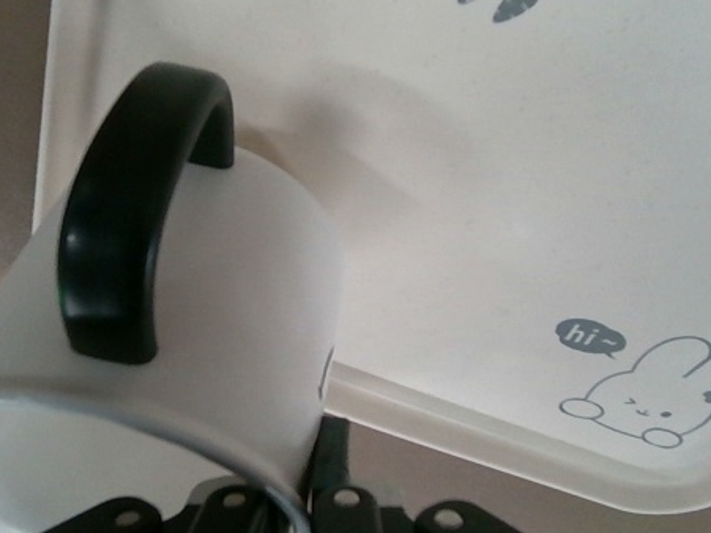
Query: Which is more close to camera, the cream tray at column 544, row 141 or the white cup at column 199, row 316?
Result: The cream tray at column 544, row 141 and the white cup at column 199, row 316 differ in depth, and the closer of them is the white cup.
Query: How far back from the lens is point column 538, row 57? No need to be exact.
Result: From the viewpoint of this photo, point column 538, row 57 is 0.16 m away.
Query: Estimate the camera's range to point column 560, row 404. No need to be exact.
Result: The distance between the camera and point column 560, row 404 comes out to 0.26 m.
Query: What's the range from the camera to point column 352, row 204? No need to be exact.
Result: The estimated depth of point column 352, row 204 from the camera is 0.20 m.
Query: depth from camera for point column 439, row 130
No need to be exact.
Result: Seen from the camera, point column 439, row 130 lies at a depth of 0.18 m.
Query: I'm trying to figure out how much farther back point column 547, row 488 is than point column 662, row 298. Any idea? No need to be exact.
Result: Point column 547, row 488 sits deeper in the scene than point column 662, row 298, by 0.09 m.
